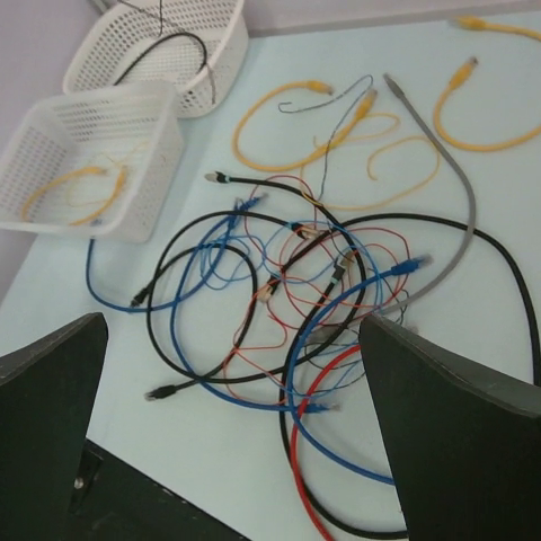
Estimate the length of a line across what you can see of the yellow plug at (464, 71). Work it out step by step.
Actual size ≈ 5.0 cm
Edges: (450, 88), (476, 59)
Size in the image = √((476 − 450)² + (88 − 59)²) = 39 px
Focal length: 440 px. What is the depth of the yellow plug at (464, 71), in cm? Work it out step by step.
Distance = focal length × actual size / size in the image = 440 × 5.0 / 39 = 56.4 cm
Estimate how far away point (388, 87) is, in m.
0.60
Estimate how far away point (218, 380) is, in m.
0.52
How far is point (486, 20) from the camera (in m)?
0.57
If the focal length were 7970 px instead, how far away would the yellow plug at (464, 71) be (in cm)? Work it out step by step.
Distance = focal length × actual size / size in the image = 7970 × 5.0 / 39 = 1021.8 cm
